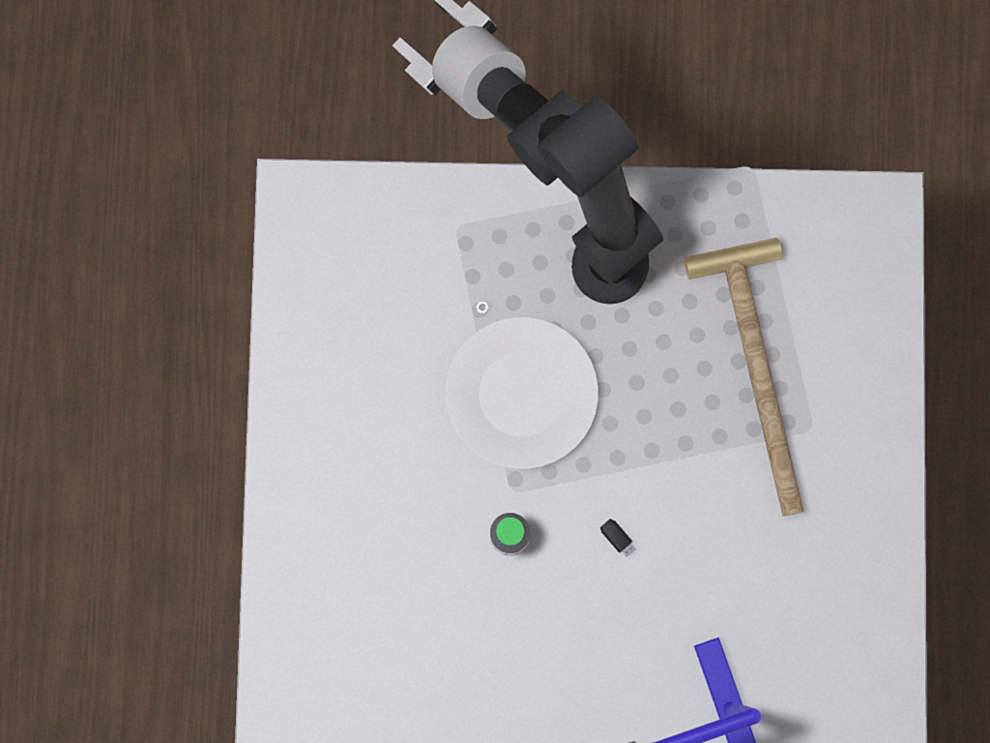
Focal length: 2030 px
the hammer seen at 755,353 depth value	2.32 m
the plate seen at 521,393 camera range	2.34 m
spatial distance the spot at pixel 717,692 to the bottle seen at 509,534	0.31 m
measured distance the plug seen at 617,537 to the plate seen at 521,393	0.20 m
the plug seen at 617,537 z-depth	2.31 m
the bottle seen at 509,534 camera range	2.21 m
sensor-to-spot at pixel 491,454 distance	2.32 m
measured depth of the spot at pixel 537,341	2.34 m
